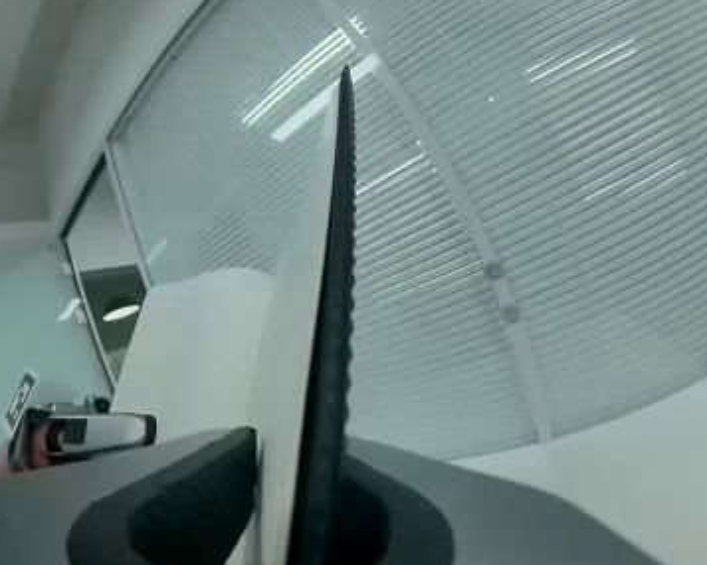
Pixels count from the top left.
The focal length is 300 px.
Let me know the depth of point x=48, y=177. 1315 millimetres
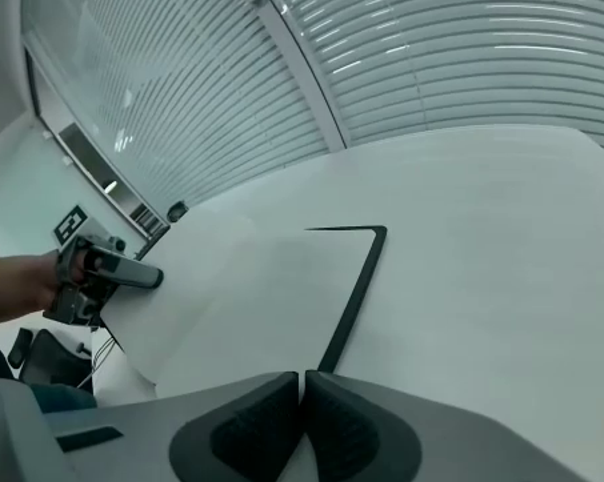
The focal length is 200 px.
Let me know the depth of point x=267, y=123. 446 millimetres
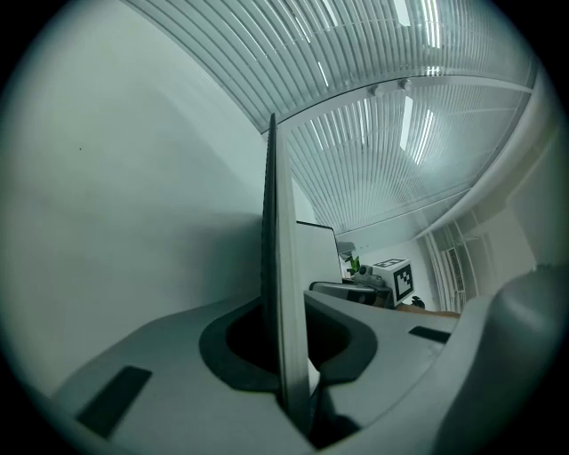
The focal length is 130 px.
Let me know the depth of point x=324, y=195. 660 millimetres
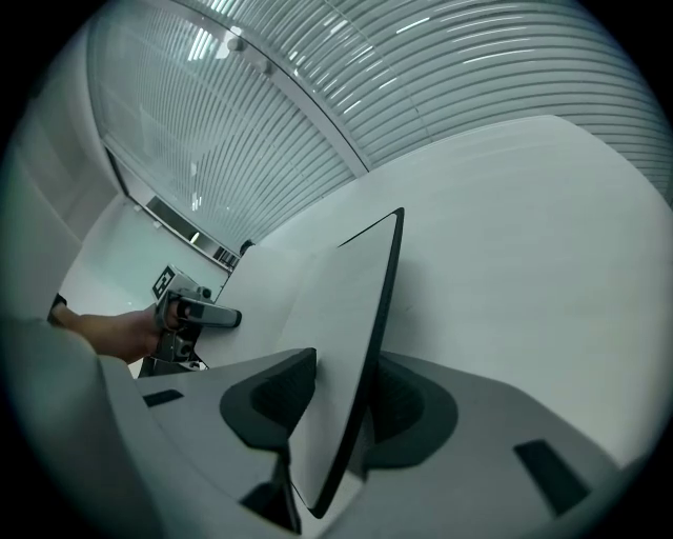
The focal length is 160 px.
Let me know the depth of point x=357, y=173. 353 millimetres
